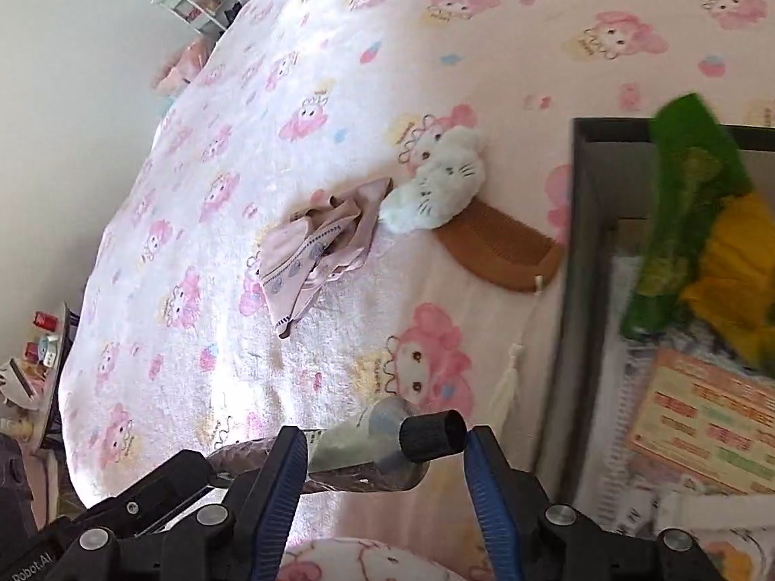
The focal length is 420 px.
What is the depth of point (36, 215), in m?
1.360
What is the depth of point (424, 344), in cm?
29.5
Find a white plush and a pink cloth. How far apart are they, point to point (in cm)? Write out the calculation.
White plush: at (449, 180), depth ≈ 29.3 cm
Pink cloth: at (307, 253), depth ≈ 36.7 cm
Difference in the image plane ≈ 12.5 cm
Depth difference = 36.7 − 29.3 = 7.4 cm
Distance = √(difference in the image plane² + depth difference²) = √(12.5² + 7.4²) = 14.5 cm
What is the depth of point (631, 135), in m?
0.161
